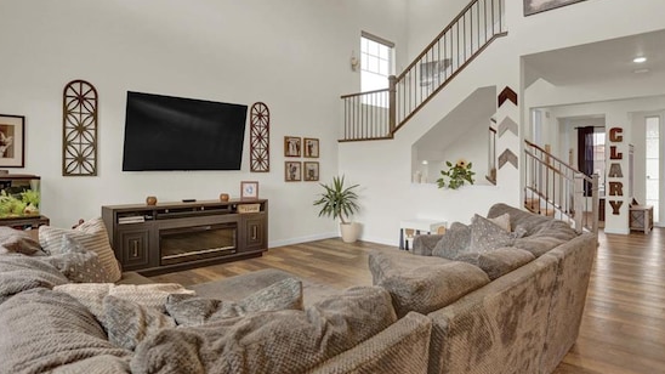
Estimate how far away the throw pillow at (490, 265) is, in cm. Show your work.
Edges: (458, 260), (528, 250)
True size ~ 33.4 cm
Size in the image = sqrt((528 - 458)**2 + (260 - 250)**2) = 71 px
Focal length ~ 400 px
Distance = focal length * true size / size in the image = 400 * 33.4 / 71 = 188.2 cm
